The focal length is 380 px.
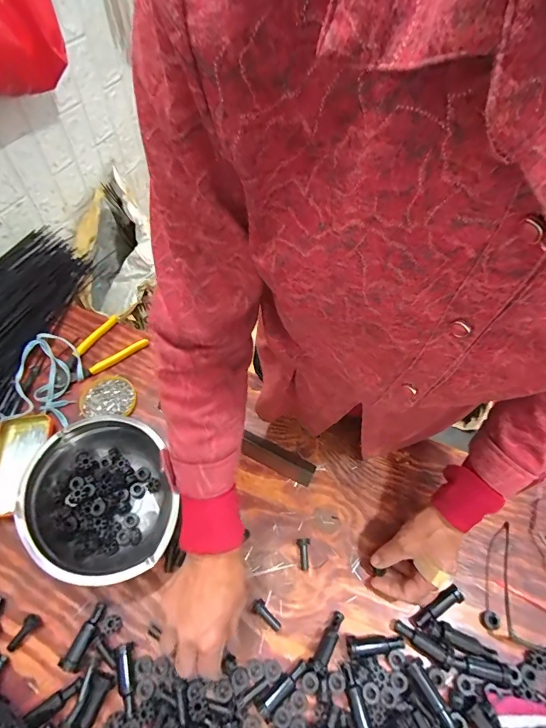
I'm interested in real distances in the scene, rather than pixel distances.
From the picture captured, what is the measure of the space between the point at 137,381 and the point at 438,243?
55.6 centimetres

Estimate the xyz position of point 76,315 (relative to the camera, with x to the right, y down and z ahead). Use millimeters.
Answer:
(-375, -93, 719)

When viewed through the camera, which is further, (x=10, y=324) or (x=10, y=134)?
(x=10, y=134)

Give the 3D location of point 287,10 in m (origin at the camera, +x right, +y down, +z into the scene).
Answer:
(0.006, -0.134, 0.143)

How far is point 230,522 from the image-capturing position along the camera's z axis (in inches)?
15.78

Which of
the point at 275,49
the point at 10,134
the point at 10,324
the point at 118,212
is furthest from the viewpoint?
the point at 118,212

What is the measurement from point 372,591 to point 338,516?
98mm

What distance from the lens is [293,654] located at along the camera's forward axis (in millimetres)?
444

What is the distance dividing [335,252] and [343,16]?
0.305ft

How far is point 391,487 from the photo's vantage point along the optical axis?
557 mm

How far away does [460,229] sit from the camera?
17.8 centimetres

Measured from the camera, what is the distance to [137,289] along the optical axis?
0.904 meters

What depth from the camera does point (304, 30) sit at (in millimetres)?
149

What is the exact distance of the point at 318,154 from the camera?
182 mm

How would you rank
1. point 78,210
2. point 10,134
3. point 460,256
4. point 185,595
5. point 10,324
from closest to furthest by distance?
point 460,256 → point 185,595 → point 10,324 → point 10,134 → point 78,210

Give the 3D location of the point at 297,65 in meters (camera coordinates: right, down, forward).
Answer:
(0.010, -0.122, 0.153)

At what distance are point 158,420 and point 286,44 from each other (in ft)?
1.775

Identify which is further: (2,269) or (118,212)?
(118,212)

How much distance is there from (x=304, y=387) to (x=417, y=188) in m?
0.321

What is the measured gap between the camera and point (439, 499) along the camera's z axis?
0.433 m

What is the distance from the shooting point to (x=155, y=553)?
455mm

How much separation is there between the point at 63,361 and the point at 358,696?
63.1 cm
